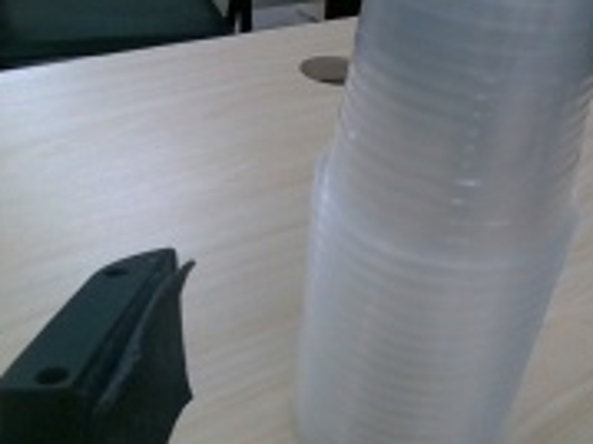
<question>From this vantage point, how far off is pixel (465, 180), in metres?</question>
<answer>0.162</answer>
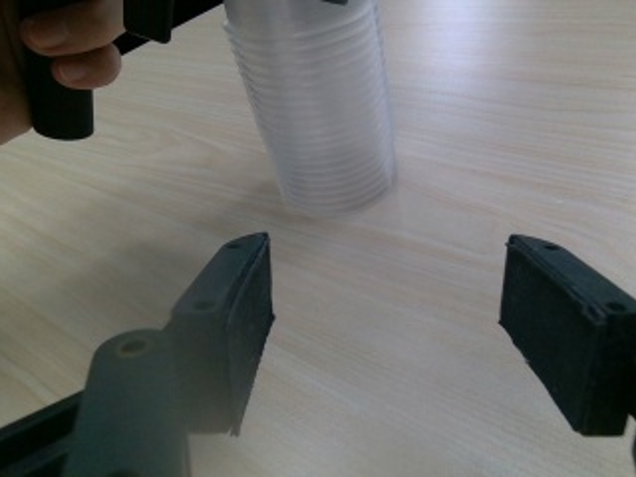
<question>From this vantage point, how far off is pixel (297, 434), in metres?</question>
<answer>0.156</answer>
